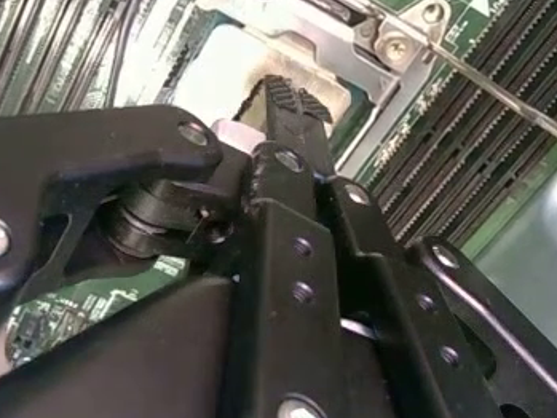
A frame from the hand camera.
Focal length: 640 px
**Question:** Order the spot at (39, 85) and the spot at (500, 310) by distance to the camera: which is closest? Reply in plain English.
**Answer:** It looks like the spot at (500, 310) is nearer.

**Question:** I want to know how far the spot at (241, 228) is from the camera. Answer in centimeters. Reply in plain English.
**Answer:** Approximately 10.0 centimetres.

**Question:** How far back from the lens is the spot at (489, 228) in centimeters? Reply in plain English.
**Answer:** It's about 20.6 centimetres away.

